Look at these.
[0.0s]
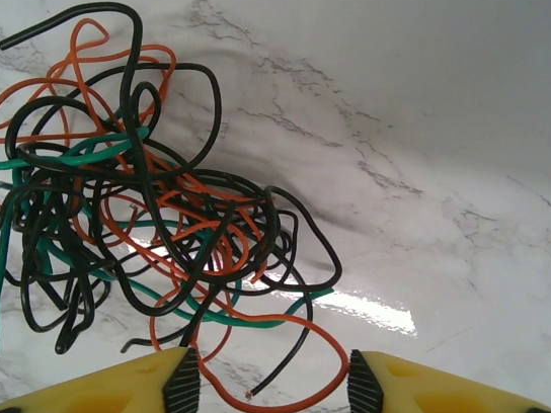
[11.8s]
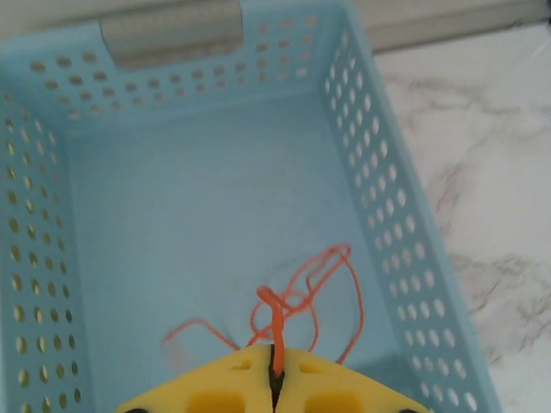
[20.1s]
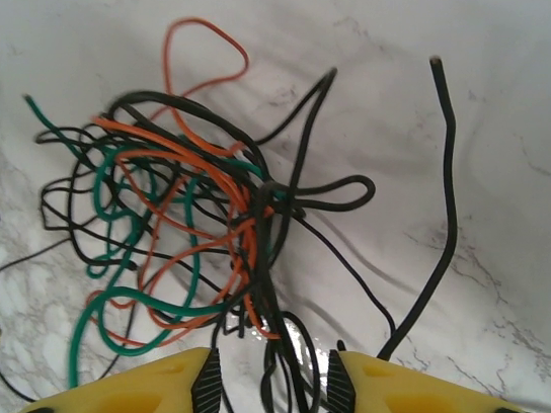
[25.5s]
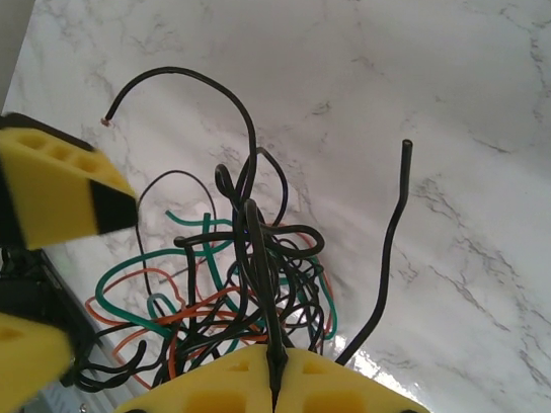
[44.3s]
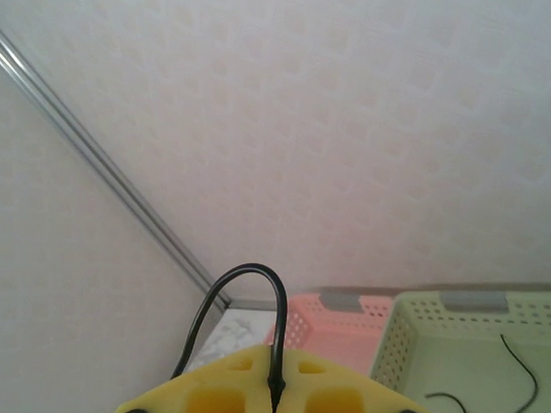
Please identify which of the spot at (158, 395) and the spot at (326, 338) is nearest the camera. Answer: the spot at (158, 395)
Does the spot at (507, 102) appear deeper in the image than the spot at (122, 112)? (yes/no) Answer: no
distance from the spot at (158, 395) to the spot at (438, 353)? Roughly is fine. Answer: approx. 58 centimetres
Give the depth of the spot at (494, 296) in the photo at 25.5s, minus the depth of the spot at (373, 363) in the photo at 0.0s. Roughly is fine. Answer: 12 centimetres
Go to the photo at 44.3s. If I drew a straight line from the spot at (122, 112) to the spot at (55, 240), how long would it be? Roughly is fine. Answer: approx. 28 centimetres
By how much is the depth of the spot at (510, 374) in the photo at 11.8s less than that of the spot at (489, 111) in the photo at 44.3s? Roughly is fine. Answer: 14 centimetres
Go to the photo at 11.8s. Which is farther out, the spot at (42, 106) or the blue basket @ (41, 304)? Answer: the spot at (42, 106)
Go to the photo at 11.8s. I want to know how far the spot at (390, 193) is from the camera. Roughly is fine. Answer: approx. 23 centimetres
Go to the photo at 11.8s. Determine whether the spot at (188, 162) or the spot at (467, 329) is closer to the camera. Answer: the spot at (467, 329)
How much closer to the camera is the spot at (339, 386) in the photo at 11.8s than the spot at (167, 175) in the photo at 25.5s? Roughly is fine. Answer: 27 centimetres
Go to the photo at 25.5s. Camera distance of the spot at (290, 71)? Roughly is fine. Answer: approx. 28 centimetres
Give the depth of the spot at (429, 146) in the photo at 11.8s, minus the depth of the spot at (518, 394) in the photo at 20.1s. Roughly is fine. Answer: 17 centimetres
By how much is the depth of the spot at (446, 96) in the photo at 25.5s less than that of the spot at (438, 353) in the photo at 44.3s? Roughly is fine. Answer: 34 centimetres
